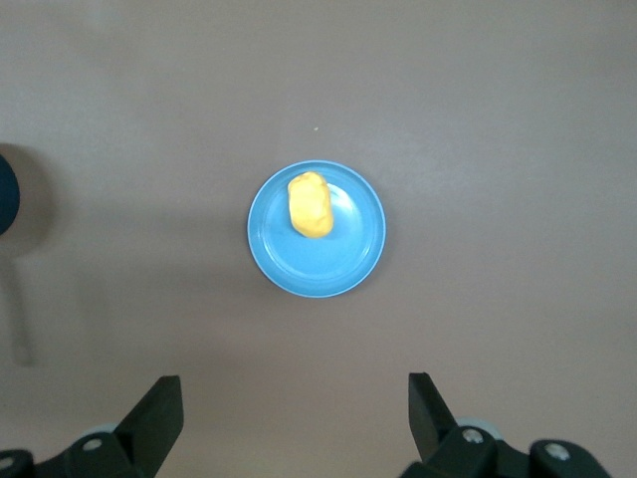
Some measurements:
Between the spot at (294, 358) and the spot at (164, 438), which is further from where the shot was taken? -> When the spot at (164, 438) and the spot at (294, 358) are compared by camera distance, the farther is the spot at (294, 358).
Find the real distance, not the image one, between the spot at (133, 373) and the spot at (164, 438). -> The distance separating the spot at (133, 373) and the spot at (164, 438) is roughly 22.0 inches.
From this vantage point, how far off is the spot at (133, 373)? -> From the viewpoint of this photo, the spot at (133, 373) is 24.2 inches away.
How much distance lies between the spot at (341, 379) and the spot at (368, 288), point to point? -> The actual distance between the spot at (341, 379) and the spot at (368, 288) is close to 6.0 inches.
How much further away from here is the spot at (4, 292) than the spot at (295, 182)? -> The offset in depth of the spot at (4, 292) relative to the spot at (295, 182) is 3.4 inches.
